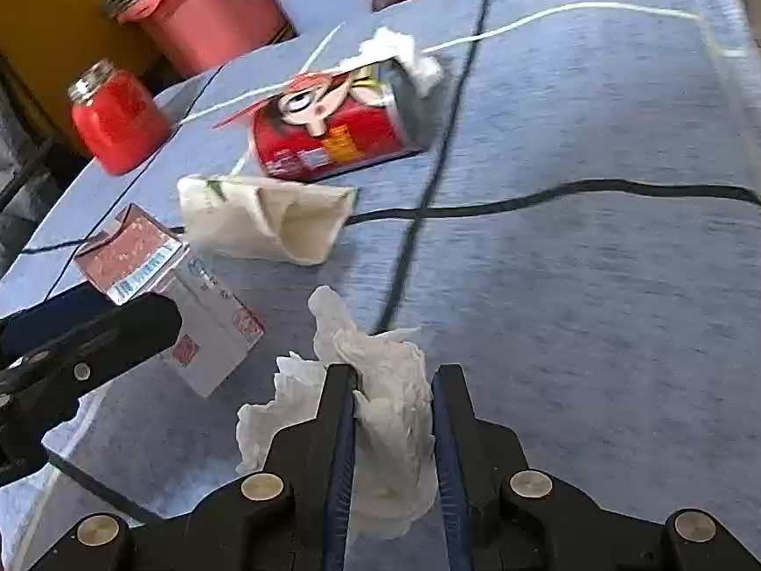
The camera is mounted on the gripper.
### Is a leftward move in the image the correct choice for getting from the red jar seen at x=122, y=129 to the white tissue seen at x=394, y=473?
no

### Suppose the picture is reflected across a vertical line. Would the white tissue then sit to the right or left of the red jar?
left

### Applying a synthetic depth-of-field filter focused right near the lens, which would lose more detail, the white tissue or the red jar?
the red jar

